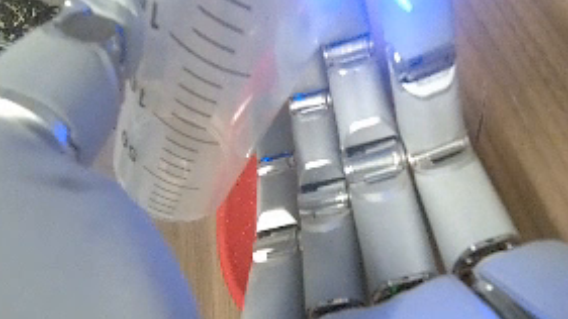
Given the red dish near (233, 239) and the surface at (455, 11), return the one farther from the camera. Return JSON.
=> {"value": "red dish near (233, 239)"}
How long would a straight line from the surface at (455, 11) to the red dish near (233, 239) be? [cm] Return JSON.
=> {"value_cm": 19.2}
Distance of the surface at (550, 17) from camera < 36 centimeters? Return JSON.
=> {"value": true}
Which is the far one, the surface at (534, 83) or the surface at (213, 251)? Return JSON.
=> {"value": "surface at (213, 251)"}
